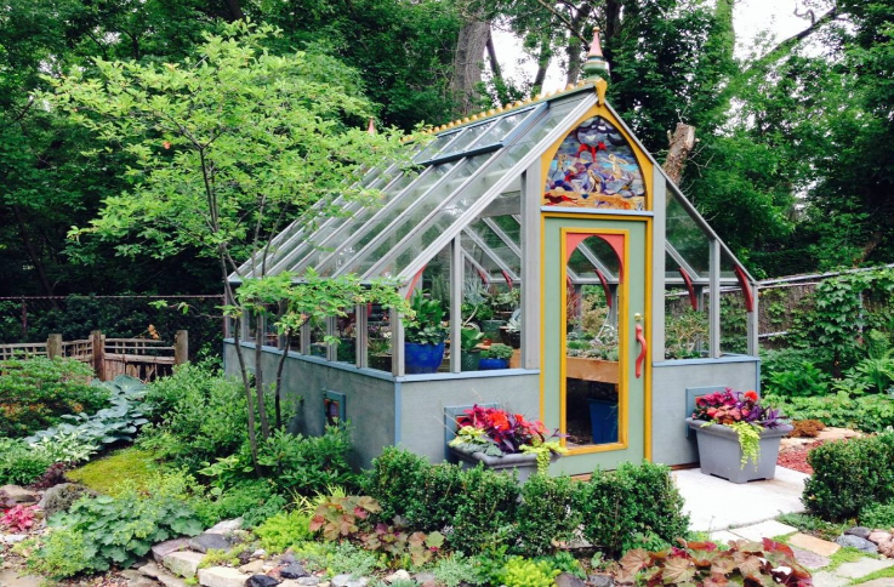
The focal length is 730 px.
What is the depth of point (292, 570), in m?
4.516
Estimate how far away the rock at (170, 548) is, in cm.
501.6
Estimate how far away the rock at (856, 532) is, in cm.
515.4
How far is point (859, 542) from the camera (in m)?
5.004
